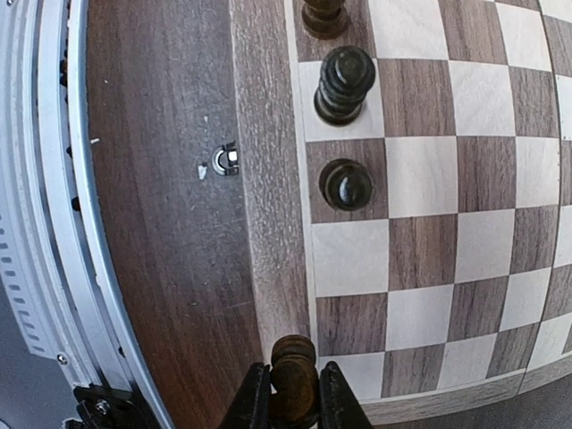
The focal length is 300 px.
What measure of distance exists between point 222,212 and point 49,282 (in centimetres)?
14.3

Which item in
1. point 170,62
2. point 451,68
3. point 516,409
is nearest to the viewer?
point 451,68

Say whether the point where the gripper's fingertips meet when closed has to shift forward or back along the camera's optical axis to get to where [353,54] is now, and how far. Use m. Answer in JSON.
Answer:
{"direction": "back", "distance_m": 0.033}

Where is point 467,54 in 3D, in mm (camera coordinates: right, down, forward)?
(71, -63, 96)

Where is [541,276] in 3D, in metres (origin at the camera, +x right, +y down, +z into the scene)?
(0.121, 0.031, 0.109)

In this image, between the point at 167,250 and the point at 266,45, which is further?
the point at 167,250

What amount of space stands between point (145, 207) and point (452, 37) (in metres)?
0.163

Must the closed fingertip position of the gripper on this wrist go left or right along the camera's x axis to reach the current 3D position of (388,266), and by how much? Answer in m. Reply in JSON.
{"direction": "right", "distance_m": 0.037}

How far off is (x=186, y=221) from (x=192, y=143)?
38 millimetres

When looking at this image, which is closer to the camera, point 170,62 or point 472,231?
point 472,231

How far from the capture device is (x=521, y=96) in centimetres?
9.6

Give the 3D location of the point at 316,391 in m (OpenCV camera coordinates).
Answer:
(0.008, 0.053, 0.079)

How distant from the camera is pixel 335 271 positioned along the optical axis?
117mm

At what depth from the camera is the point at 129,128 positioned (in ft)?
0.453

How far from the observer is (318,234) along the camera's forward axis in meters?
0.115

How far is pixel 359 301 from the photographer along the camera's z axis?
0.389 feet

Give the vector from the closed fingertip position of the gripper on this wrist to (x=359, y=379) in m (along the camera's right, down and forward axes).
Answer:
(0.031, 0.024, 0.034)

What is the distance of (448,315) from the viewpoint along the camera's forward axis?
11.7 centimetres

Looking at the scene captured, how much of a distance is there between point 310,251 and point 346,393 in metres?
0.057

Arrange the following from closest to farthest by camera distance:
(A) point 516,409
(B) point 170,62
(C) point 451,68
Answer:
(C) point 451,68, (B) point 170,62, (A) point 516,409

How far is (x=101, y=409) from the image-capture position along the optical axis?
0.569 feet

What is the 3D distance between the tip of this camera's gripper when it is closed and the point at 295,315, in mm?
32

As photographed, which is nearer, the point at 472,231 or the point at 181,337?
the point at 472,231

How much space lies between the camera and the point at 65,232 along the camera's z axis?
0.498 ft

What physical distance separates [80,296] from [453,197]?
0.215 meters

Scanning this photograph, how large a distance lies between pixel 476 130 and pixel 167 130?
0.454 ft

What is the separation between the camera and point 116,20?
5.00 inches
